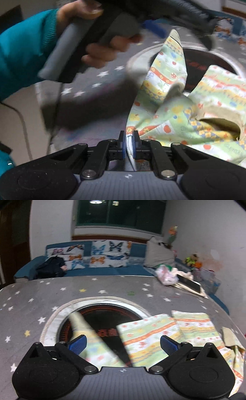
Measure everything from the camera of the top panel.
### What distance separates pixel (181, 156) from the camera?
Around 0.069 m

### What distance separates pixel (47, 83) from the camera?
Around 0.348 m

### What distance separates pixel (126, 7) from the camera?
Around 0.116 m

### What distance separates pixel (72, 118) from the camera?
Around 0.224 m

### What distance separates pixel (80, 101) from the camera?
Around 0.255 m

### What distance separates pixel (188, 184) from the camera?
Around 0.043 m

